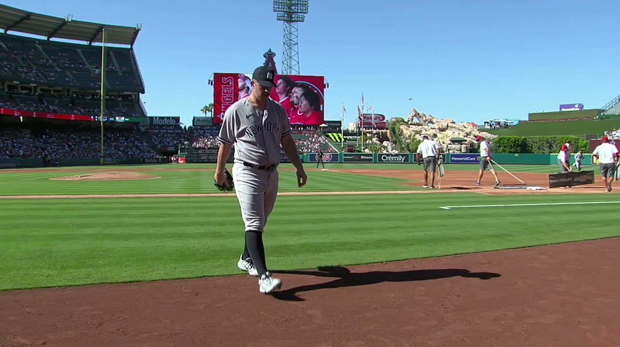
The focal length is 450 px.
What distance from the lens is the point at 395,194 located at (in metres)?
13.6

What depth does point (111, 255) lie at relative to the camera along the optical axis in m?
5.17

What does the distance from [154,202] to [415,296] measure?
8.45 m

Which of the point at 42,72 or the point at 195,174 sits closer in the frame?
the point at 195,174

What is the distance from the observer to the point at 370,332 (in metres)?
3.11

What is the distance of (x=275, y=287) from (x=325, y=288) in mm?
526

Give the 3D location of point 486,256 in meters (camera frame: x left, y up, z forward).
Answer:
(-2.13, -1.00, 5.39)

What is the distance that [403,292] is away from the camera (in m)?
4.02

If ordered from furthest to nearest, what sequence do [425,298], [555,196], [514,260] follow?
[555,196]
[514,260]
[425,298]

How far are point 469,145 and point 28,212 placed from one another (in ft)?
211

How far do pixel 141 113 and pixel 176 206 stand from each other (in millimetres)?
59043

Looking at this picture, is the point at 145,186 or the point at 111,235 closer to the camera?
the point at 111,235

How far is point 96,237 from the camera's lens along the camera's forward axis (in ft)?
20.5

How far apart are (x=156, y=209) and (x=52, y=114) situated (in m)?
51.9

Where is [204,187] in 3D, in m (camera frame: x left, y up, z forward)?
(3.93, -0.52, 16.69)

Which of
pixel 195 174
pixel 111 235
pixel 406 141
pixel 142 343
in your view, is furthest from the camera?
pixel 406 141

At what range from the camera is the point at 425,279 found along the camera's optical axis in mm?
4426

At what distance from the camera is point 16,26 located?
56281 millimetres

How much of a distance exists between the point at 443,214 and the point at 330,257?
4301 millimetres

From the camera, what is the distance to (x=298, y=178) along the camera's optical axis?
4590 mm

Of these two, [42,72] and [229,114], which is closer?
[229,114]

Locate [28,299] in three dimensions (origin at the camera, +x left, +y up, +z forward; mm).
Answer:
(2308, -1028, 3674)

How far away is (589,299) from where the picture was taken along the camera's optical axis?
3.83 meters
